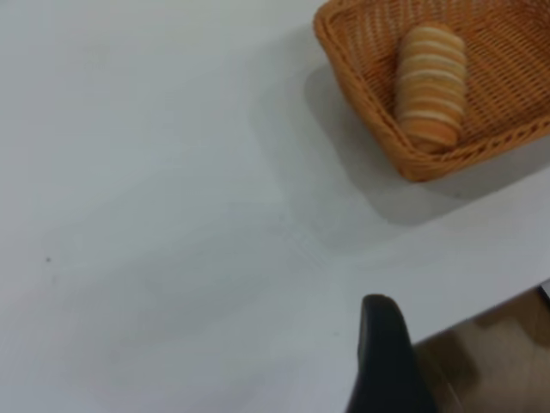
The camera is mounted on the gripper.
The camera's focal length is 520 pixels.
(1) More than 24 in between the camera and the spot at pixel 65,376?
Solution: no
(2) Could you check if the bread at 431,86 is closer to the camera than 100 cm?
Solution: yes
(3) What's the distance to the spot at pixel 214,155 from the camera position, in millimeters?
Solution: I'd estimate 518 mm.
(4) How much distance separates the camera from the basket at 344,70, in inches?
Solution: 18 in, roughly.
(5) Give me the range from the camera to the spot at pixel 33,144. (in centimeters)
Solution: 54 cm or so.
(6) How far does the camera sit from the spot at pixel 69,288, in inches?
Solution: Approximately 18 in.
